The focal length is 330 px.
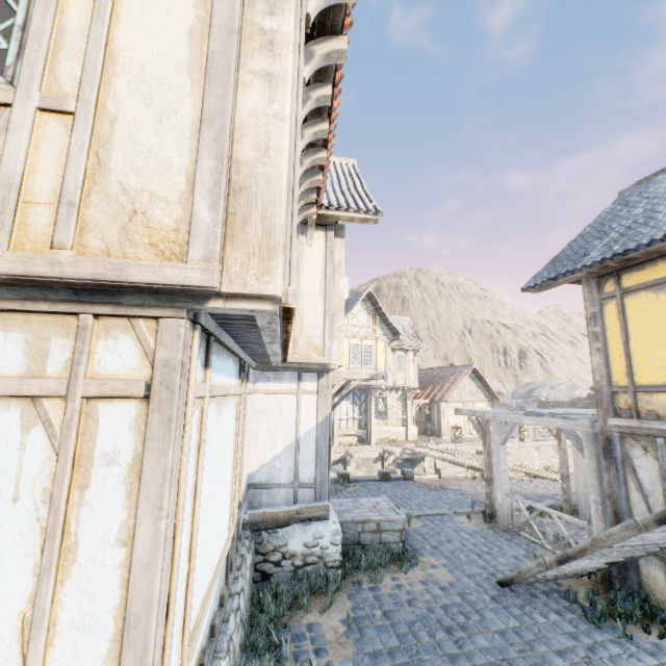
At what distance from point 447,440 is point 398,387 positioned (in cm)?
544

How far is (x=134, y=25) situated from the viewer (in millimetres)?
2047

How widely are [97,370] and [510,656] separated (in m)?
6.17

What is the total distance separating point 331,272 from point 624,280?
5.44m

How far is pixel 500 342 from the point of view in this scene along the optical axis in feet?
258

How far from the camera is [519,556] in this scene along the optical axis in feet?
24.0

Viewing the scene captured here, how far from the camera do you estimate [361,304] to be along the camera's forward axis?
21.5 meters

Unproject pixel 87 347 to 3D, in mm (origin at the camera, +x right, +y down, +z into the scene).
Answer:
(-1357, 78, 1844)

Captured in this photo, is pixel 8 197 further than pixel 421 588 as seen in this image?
No

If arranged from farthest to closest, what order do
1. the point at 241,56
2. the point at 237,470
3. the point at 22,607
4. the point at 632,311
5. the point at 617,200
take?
the point at 617,200 > the point at 632,311 > the point at 237,470 > the point at 241,56 > the point at 22,607

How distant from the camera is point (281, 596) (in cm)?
532

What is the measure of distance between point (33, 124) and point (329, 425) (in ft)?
19.9

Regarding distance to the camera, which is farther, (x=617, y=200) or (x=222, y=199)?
(x=617, y=200)

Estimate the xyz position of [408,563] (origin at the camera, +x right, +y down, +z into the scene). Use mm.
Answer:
(1474, 4505, 6508)

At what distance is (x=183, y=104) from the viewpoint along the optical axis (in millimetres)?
2006

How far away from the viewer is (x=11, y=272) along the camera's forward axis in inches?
65.3

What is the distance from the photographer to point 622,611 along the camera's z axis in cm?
525

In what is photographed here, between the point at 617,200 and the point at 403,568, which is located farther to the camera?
the point at 617,200

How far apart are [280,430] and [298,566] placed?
244 centimetres

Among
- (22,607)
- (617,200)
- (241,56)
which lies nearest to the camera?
(22,607)

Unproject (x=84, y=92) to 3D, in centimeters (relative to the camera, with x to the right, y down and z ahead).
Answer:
(-141, -136, 189)

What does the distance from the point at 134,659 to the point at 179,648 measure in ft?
2.14

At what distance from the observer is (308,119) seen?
430 cm
